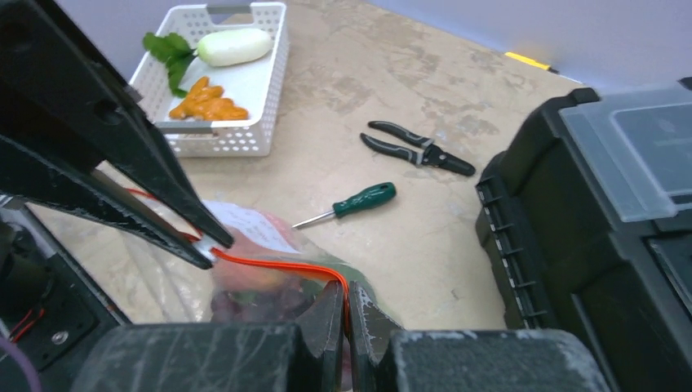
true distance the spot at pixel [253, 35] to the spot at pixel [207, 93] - 13.7cm
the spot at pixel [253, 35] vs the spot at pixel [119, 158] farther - The spot at pixel [253, 35]
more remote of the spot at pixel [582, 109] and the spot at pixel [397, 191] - The spot at pixel [397, 191]
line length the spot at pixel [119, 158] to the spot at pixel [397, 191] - 38.9cm
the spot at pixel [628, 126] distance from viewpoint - 26.6cm
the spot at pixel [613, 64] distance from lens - 56.6cm
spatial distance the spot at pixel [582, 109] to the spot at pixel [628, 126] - 3.5cm
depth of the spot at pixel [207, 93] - 58.8cm
